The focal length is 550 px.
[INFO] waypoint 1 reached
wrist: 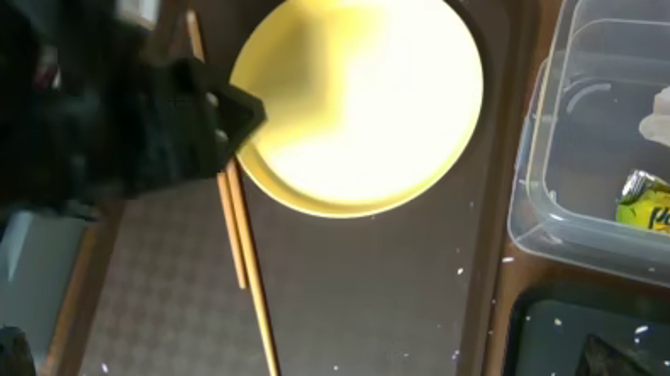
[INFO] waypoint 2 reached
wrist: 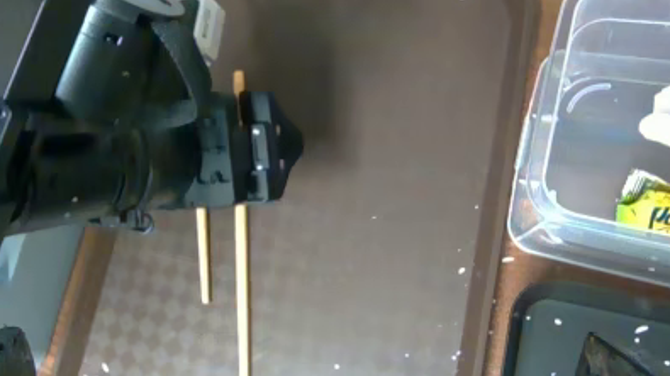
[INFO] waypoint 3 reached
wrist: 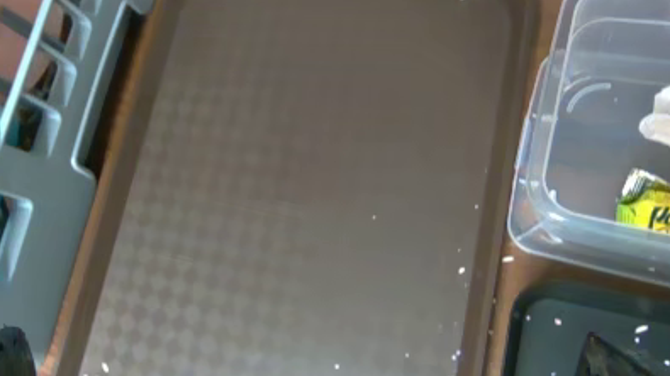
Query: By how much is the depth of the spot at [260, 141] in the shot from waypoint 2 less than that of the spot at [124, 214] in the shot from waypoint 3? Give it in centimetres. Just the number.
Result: 12.2
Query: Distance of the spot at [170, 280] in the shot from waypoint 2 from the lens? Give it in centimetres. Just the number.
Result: 41.1
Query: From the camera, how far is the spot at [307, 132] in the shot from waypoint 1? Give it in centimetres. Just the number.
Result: 41.3
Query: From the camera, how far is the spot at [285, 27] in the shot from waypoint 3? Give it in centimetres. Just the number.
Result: 43.9
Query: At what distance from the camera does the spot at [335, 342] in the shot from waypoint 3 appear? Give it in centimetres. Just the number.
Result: 37.1
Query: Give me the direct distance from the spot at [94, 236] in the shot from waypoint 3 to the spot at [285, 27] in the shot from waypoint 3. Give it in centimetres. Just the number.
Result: 22.9
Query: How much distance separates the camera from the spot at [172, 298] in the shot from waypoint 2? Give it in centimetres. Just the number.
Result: 40.7
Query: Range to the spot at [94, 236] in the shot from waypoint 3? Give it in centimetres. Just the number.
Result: 43.4
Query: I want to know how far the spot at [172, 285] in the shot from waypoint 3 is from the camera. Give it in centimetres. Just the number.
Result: 41.0
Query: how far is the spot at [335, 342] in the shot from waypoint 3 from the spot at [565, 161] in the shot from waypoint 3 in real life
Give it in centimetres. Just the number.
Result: 19.0
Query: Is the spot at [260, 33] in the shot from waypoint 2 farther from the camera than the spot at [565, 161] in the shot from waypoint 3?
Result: Yep.
